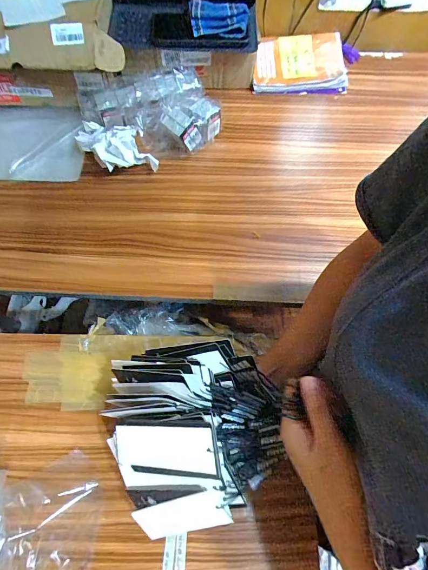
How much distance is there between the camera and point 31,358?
1.569 ft

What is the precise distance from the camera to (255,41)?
59.6 centimetres

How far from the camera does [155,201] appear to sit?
1.934ft

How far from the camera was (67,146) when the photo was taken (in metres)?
0.611

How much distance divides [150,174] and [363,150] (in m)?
0.419

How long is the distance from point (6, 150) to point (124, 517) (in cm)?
68.4

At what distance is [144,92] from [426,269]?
0.585 meters

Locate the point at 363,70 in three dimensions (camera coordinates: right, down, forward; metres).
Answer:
(0.331, -0.474, 0.711)

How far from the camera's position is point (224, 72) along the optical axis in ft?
2.119

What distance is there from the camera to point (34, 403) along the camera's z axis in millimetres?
455

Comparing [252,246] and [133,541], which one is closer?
[133,541]

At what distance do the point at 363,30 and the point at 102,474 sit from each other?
0.992 metres

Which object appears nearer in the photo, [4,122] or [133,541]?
[133,541]

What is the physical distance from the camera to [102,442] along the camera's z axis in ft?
1.439

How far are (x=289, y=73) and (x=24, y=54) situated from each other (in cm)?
50.3

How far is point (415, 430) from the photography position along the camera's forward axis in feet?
0.584

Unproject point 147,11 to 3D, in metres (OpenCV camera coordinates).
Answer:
(-0.123, -0.512, 0.602)

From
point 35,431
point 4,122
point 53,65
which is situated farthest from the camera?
point 4,122

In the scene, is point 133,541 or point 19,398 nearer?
point 133,541

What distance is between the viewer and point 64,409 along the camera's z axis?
17.90 inches

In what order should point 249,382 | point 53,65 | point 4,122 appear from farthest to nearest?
point 4,122, point 53,65, point 249,382

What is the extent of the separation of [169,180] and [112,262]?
7.61 inches

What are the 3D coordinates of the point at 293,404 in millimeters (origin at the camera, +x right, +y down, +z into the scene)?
(66, 100, 269)
